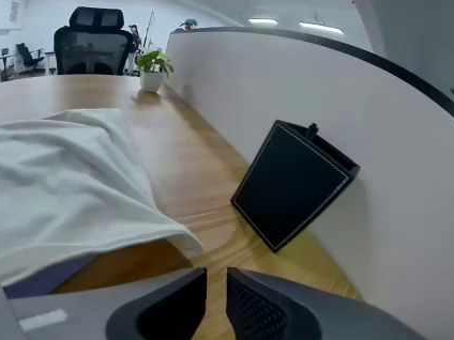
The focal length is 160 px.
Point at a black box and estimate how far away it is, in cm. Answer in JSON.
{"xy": [294, 184], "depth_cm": 14.2}
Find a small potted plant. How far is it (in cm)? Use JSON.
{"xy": [153, 65], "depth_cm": 42.1}
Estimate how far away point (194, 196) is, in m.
0.20
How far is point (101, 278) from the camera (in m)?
0.12
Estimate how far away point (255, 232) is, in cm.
18.8
